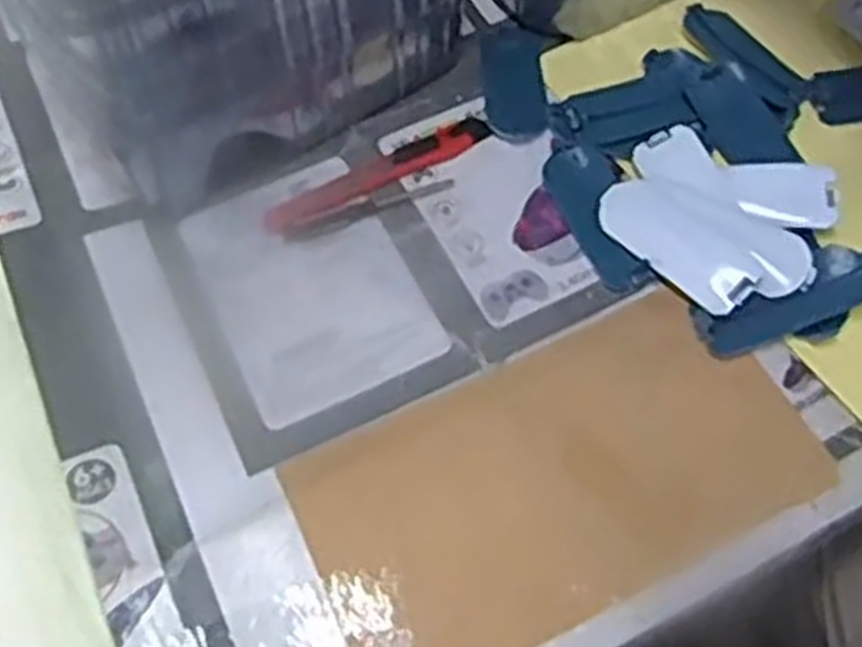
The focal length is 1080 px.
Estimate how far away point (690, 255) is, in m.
0.508
